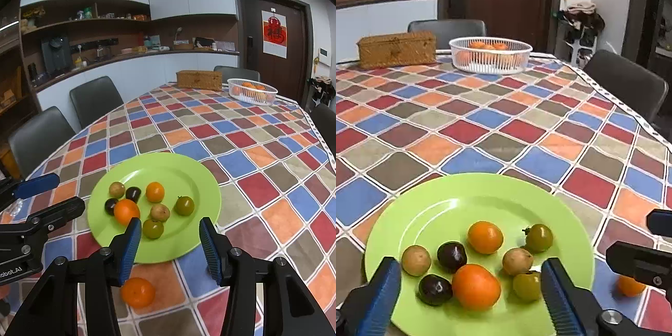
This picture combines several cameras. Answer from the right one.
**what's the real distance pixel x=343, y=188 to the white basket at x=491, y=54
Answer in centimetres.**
They're about 56 centimetres apart.

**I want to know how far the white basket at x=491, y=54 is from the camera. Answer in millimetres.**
That's 739 millimetres.

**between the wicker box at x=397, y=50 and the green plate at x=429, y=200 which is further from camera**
The wicker box is more distant.

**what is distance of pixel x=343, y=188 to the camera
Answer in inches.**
Roughly 13 inches from the viewpoint.

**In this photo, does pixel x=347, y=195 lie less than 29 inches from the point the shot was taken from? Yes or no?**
yes

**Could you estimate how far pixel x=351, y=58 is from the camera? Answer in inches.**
Around 64 inches.

